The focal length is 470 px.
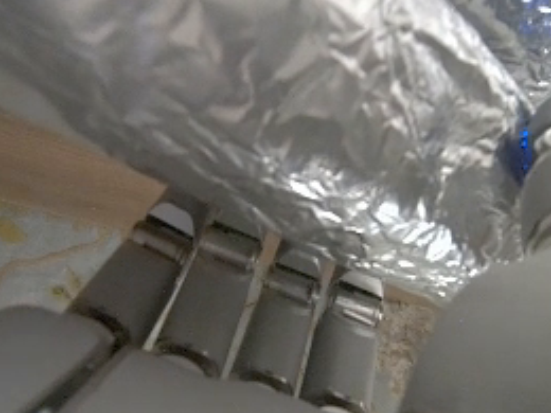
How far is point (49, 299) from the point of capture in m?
0.514

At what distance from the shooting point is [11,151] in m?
0.356

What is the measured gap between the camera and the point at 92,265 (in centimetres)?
52.7

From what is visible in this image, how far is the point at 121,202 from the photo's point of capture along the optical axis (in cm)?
41.6

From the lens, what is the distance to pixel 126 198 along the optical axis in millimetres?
402

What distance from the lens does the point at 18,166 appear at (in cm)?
38.7

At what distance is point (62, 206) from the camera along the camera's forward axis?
46.8 centimetres
